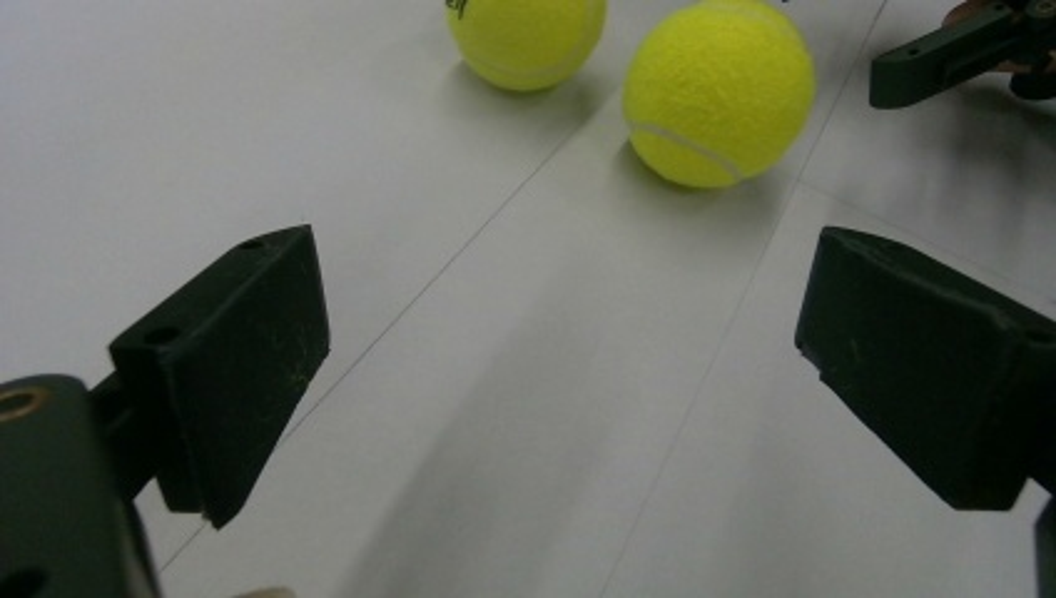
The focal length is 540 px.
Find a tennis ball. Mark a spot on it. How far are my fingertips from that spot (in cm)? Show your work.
Where the fingertips would meet: at (575, 308), depth ≈ 11.2 cm
Tennis ball: at (721, 73), depth ≈ 17.2 cm
Ahead = object depth − fingertip depth = 17.2 − 11.2 = 6.0 cm
Right of the fingertips ≈ 5.2 cm
Down from the fingertips ≈ -7.4 cm
Distance = √(ahead² + right² + down²) = √(6.0² + 5.2² + (-7.4)²) = 10.9 cm
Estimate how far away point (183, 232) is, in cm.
18.1
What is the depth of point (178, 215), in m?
0.18
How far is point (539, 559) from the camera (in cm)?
13.8
